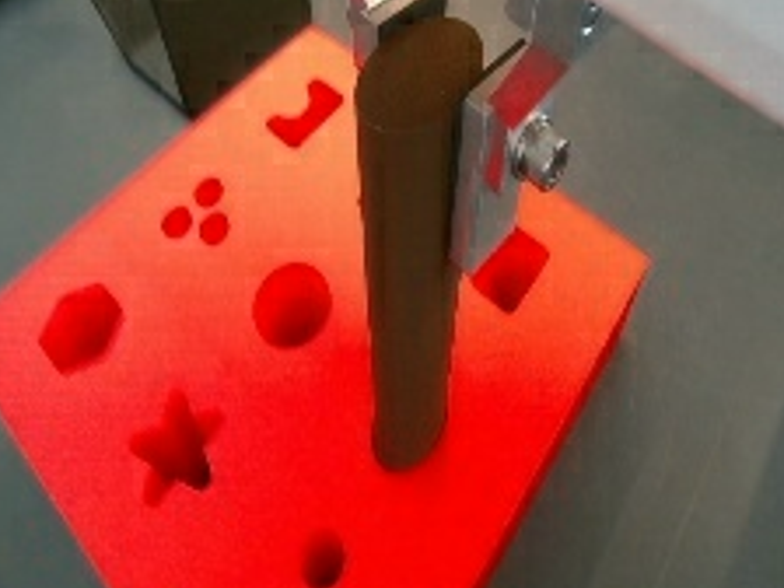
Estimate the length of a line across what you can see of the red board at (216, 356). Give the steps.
Physical size ≈ 23.5 cm
Opposite edges: (54, 245), (498, 550)
Size in the image = √((498 − 54)² + (550 − 245)²) = 539 px
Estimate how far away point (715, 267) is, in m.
0.32
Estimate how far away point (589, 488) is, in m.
0.26
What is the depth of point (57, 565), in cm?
24.9
